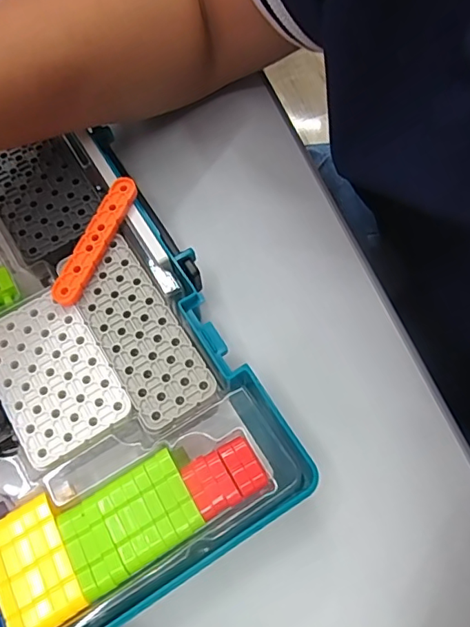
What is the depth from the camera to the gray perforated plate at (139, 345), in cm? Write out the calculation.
Edges: (106, 252), (202, 404)
Physical size parallel to the image plane: about 8.7 cm
Size in pixels = sqrt((202 - 106)^2 + (404 - 252)^2) = 180 px
Focal length: about 500 px
Depth = focal length * physical size / size in pixels = 500 * 8.7 / 180 = 24.2 cm
